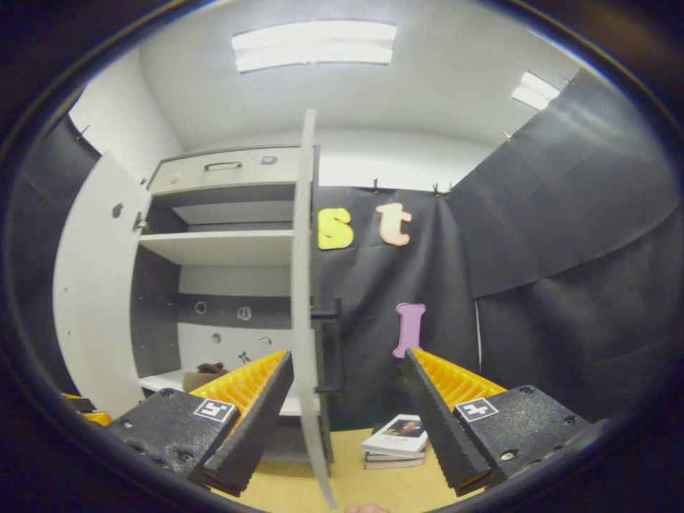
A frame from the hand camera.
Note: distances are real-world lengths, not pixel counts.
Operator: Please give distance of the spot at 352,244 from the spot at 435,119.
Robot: 191.8 cm
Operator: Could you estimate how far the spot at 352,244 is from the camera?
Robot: 111.8 cm
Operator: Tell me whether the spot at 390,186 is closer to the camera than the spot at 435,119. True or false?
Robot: true
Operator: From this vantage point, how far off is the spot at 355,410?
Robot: 80.1 cm
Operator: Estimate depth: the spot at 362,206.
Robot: 122.0 cm
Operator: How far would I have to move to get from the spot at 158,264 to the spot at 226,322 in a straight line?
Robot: 31.0 cm
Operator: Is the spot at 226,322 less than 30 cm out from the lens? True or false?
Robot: false
